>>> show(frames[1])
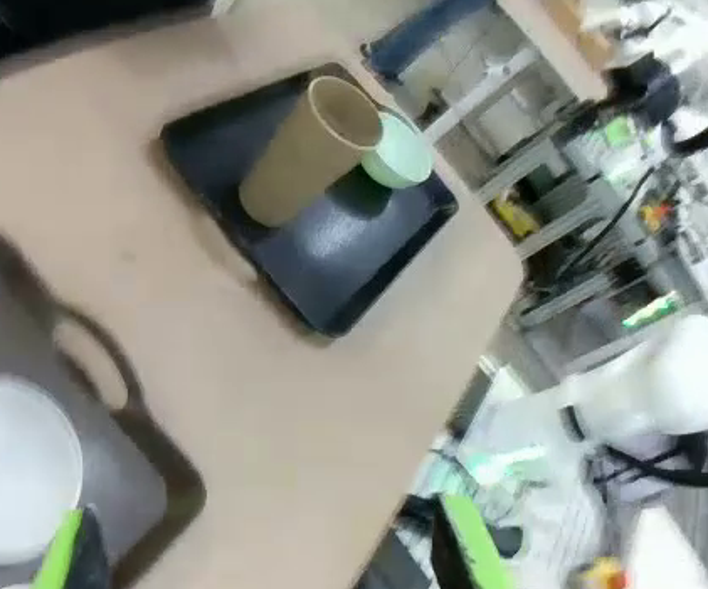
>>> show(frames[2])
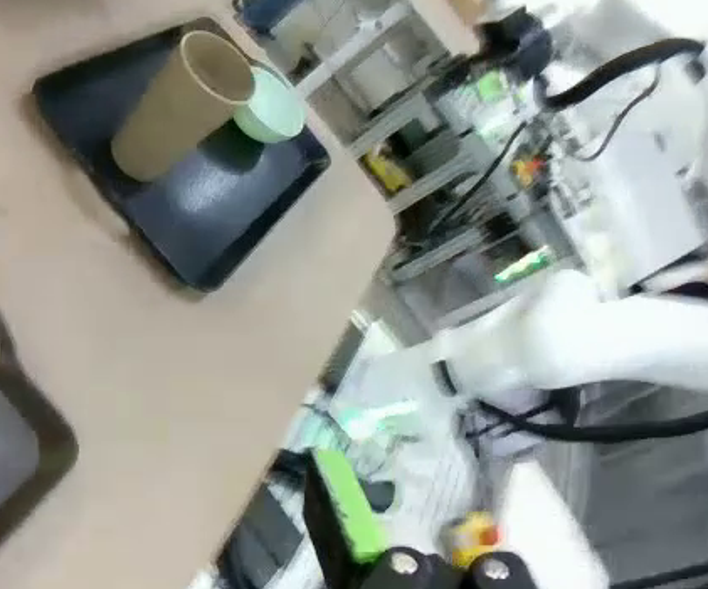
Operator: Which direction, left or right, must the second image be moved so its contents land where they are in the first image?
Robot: Right
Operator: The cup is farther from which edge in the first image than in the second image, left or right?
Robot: Left
